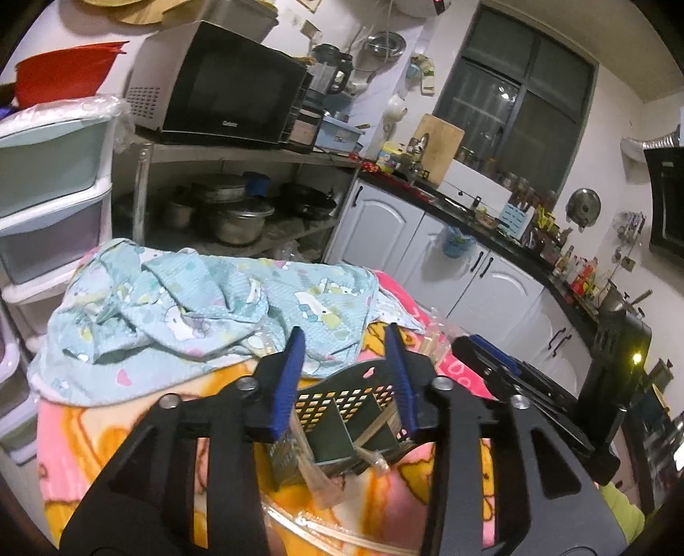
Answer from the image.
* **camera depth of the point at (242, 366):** 34.9 centimetres
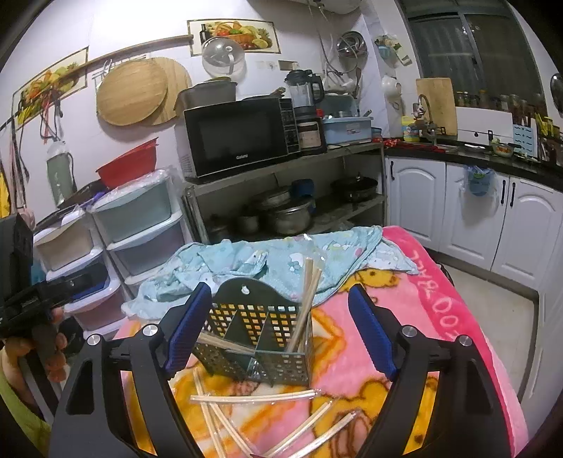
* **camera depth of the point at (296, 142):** 90.5 centimetres
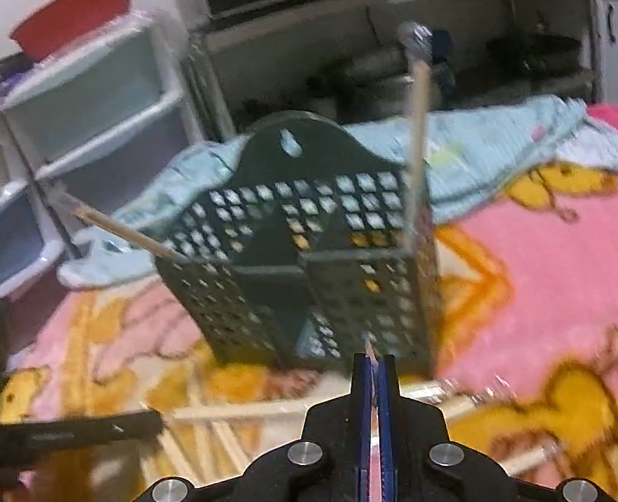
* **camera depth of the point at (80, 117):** 70.2 centimetres
